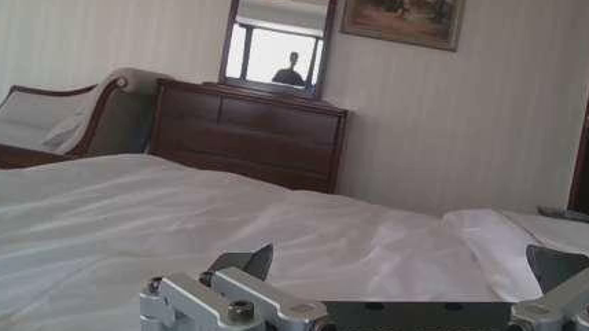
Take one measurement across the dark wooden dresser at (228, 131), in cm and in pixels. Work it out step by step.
Real span ≈ 113.7 cm
Opposite edges: (155, 119), (340, 150)
Span in the image = sqrt((340 - 155)^2 + (150 - 119)^2) = 188 px
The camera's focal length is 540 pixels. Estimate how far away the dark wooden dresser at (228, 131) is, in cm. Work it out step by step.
Depth = focal length * real span / span in the image = 540 * 113.7 / 188 = 326.6 cm
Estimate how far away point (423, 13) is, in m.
3.66
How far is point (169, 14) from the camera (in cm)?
369.8
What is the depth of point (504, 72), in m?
3.68
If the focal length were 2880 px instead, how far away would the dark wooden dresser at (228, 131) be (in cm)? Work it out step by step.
Depth = focal length * real span / span in the image = 2880 * 113.7 / 188 = 1741.8 cm
